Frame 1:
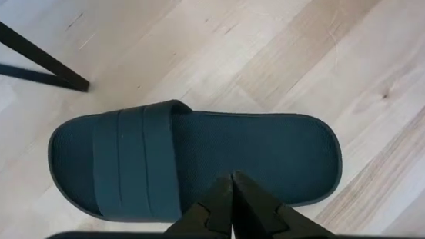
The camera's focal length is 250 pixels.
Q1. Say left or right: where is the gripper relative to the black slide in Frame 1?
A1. Right

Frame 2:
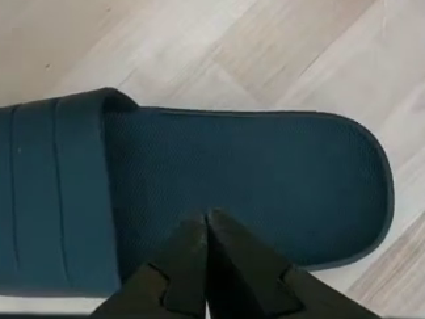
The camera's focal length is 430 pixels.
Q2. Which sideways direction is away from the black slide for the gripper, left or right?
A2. Right

